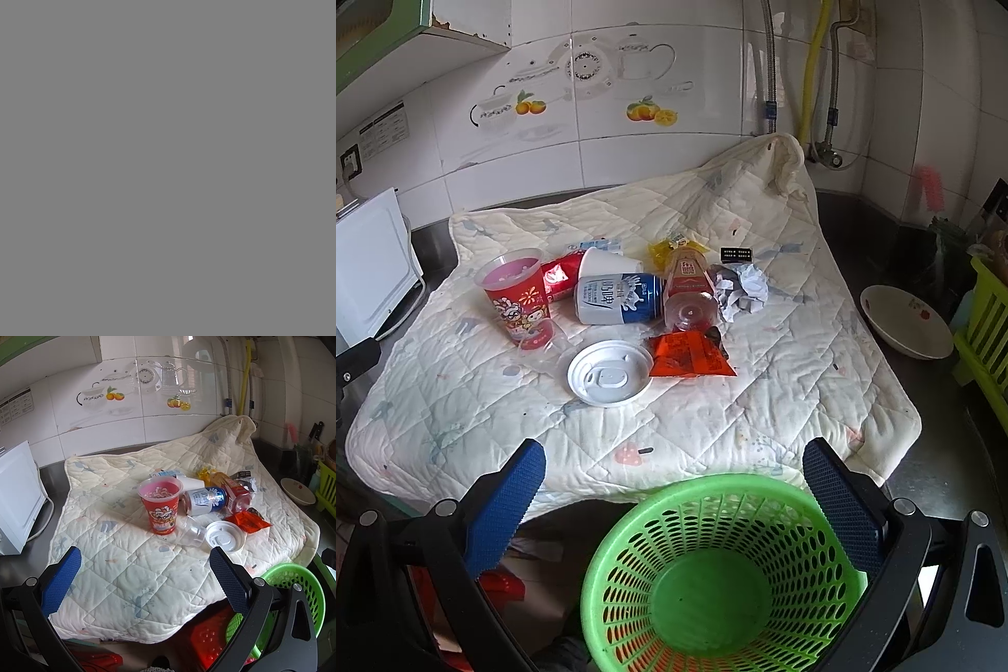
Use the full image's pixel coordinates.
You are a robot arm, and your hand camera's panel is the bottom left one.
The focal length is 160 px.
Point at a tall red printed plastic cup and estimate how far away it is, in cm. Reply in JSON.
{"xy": [161, 507], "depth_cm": 30.1}
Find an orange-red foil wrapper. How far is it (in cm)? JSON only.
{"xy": [248, 522], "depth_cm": 32.7}
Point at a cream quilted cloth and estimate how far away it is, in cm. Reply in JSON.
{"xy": [118, 569], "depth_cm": 29.8}
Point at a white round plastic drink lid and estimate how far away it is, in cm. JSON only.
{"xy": [224, 539], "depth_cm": 32.3}
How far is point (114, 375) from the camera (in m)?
0.421
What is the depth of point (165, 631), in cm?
23.3
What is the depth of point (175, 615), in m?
0.227
